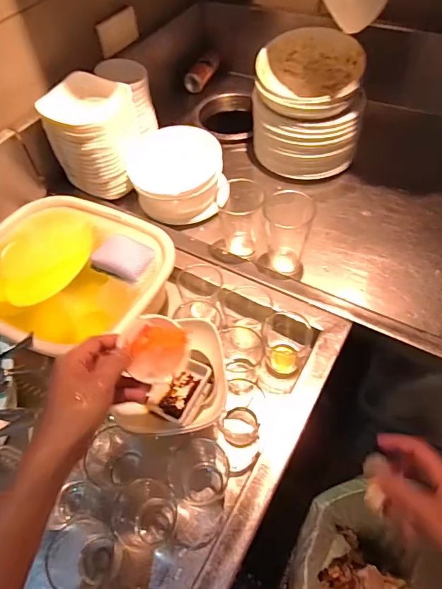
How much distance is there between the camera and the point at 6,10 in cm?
72.9

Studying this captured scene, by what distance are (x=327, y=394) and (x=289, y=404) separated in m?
0.629

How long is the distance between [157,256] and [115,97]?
1.155ft

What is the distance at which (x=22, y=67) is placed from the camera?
31.62 inches

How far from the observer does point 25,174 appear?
85.1cm

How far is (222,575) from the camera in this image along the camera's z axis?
0.490 metres

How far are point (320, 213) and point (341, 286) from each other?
0.168 meters

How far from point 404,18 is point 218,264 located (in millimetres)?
962

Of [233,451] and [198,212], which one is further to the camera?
[198,212]

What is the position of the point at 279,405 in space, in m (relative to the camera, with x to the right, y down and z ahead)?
(0.091, 0.171, 0.638)

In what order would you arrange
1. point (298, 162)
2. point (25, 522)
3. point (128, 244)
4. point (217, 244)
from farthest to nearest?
point (298, 162) > point (217, 244) > point (128, 244) > point (25, 522)

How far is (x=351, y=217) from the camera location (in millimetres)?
859

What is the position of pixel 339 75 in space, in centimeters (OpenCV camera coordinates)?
(24.6, -45.4, 85.3)

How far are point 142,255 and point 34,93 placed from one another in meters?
0.453

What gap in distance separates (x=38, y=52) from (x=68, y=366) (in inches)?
29.50

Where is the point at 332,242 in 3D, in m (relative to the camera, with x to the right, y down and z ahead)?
(0.221, -0.103, 0.819)

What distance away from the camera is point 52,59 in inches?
33.83

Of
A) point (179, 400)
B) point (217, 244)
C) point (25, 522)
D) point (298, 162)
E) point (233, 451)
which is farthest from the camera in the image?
point (298, 162)

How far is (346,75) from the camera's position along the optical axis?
84.5cm

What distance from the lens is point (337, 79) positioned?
858 mm

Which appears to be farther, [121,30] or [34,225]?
[121,30]

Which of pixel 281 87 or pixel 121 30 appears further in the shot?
pixel 121 30

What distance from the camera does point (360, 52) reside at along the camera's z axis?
819 millimetres
